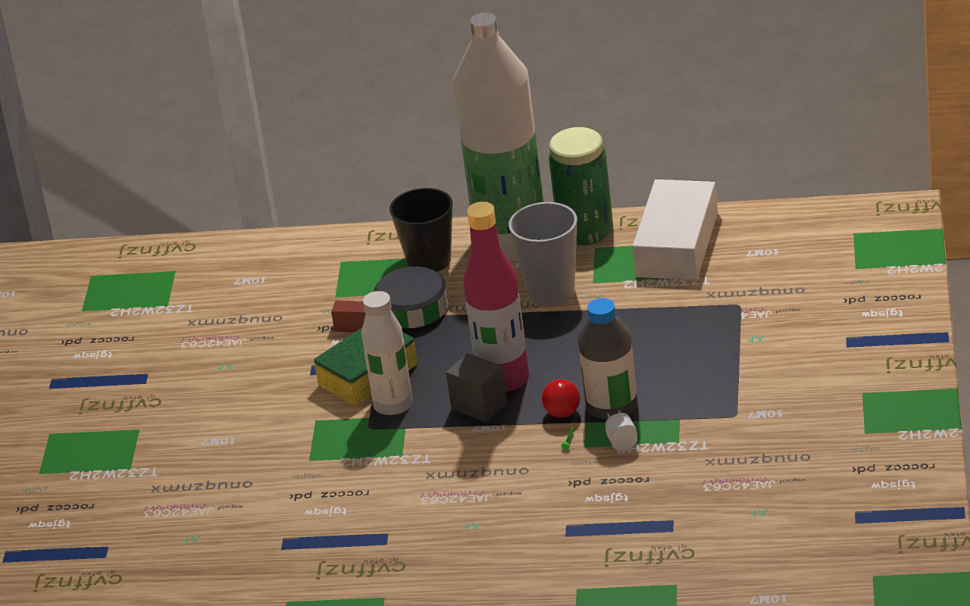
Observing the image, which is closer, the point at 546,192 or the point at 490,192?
the point at 490,192

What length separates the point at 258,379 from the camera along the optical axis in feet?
12.40

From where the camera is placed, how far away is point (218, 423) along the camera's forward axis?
3722 mm

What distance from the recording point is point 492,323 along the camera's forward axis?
3652 mm

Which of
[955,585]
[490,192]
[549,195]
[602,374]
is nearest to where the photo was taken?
[955,585]

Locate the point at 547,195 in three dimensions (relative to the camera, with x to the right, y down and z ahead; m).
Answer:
(0.105, -0.179, 5.488)

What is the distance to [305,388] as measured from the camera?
12.326ft

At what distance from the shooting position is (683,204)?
389.0 centimetres

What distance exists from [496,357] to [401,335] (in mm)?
112

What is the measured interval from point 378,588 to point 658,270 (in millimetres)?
604

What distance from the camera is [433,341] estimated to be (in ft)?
12.47

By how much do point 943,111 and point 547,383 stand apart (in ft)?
5.02

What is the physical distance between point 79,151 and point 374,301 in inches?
87.70

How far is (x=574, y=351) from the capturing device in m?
3.76

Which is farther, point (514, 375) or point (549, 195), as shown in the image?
point (549, 195)

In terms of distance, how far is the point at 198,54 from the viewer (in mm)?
5979

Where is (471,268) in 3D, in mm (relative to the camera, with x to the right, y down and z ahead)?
(-15, -38, 3630)
